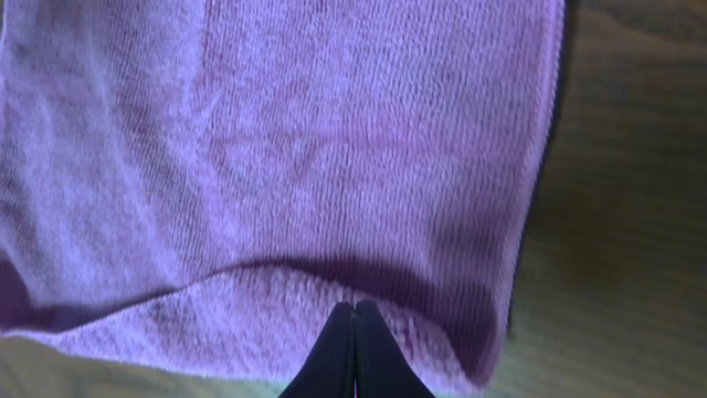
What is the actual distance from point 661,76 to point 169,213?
197 millimetres

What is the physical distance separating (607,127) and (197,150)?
6.24 inches

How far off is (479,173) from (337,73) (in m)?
0.064

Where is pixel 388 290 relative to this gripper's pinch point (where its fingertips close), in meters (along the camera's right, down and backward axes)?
(0.015, 0.000, -0.040)

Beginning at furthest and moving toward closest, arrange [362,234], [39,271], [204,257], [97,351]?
[39,271]
[97,351]
[204,257]
[362,234]

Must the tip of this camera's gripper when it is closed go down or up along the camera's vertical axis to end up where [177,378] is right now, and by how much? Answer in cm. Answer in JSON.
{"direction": "down", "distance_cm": 6.0}

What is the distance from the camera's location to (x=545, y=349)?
0.115 meters

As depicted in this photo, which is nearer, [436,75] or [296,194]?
[436,75]

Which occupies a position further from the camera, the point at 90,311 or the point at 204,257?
the point at 90,311

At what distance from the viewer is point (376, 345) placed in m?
0.068

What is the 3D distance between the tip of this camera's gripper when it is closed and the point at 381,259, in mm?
44

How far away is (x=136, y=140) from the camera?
17.9cm

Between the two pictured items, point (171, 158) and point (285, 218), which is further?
point (171, 158)

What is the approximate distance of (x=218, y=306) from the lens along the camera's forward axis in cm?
16.1

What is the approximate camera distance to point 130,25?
17.8 centimetres

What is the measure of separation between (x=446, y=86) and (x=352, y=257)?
71mm

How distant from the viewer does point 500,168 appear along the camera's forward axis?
11.7 cm

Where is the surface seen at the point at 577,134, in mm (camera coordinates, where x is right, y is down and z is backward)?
(69, -19, -109)

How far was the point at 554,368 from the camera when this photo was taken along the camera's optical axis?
11.4 centimetres

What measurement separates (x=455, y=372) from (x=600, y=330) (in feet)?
0.154

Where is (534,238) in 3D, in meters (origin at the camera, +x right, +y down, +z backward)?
(0.059, 0.013, -0.115)

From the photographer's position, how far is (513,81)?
0.373ft

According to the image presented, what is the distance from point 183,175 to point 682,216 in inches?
7.36

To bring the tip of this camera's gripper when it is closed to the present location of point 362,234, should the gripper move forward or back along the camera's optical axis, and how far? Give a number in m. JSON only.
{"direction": "forward", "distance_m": 0.043}

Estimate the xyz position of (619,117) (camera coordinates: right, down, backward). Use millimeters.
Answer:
(79, -23, -104)

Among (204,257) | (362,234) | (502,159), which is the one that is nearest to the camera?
(502,159)

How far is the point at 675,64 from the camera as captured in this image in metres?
0.099
